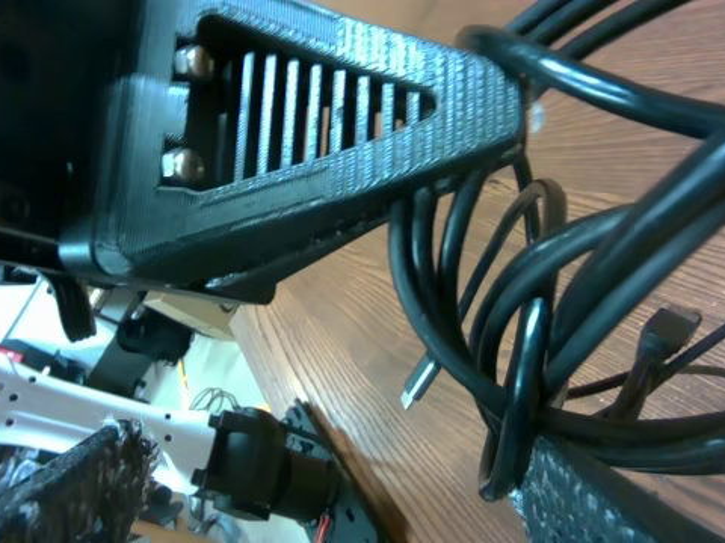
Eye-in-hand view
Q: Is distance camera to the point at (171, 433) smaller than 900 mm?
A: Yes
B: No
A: A
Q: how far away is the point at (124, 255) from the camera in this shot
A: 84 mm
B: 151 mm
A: A
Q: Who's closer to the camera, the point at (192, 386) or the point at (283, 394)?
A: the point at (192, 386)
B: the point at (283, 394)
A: B
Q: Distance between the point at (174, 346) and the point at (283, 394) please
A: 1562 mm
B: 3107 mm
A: B
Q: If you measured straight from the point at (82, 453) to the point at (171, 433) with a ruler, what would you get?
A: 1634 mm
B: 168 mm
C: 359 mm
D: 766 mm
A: C
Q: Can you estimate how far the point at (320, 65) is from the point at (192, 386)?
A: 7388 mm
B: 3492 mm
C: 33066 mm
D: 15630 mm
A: B
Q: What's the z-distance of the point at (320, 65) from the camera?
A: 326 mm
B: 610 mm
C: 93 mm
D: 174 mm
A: C
